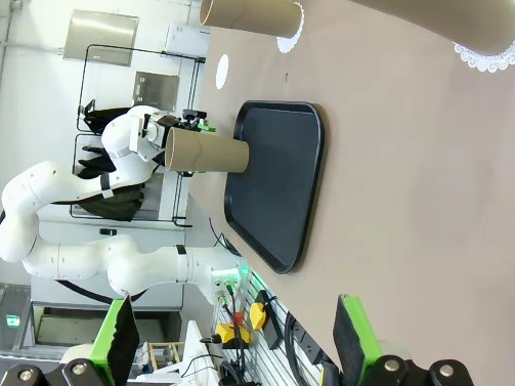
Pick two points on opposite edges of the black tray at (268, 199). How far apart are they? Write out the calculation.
Actual size ~ 26.3 cm
Edge pixels: (261, 255), (284, 102)
Size in the image = sqrt((284 - 261)**2 + (255 - 102)**2) = 155 px
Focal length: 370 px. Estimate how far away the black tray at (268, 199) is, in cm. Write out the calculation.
Depth = focal length * actual size / size in the image = 370 * 26.3 / 155 = 62.8 cm
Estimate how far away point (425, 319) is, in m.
0.30
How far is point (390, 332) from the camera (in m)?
0.35
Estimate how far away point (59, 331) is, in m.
5.13
